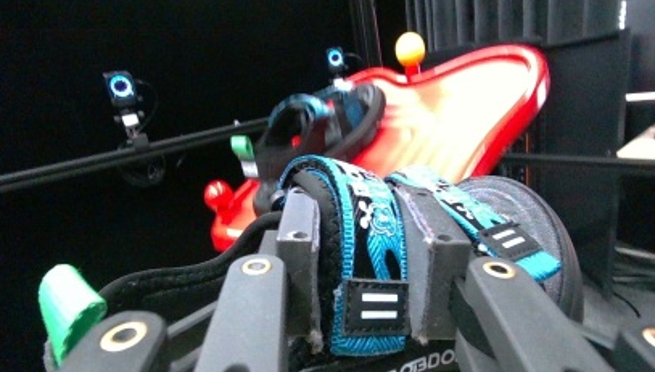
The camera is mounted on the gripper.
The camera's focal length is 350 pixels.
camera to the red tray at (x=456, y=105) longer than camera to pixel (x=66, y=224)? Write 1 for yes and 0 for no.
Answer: 0
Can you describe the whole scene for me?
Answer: A gripper is holding a dark sandal with blue patterned straps right in front of the camera. Behind it, a similar sandal is by a shiny red piece with a raised rim and ball-shaped knobs. The background is mostly black, with a dark rail and two devices with glowing blue rings.
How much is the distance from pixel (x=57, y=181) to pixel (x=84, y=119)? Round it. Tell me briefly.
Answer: They're about 20 cm apart.
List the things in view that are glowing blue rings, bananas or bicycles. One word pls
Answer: Rings
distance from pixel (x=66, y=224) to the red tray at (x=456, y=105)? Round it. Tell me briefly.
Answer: Roughly 118 cm in a straight line.
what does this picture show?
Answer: A close-up of gripper fingers around a blue-strapped sandal, with another sandal and a glossy red object behind it.
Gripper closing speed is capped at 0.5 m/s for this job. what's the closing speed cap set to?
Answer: 0.5 m/s
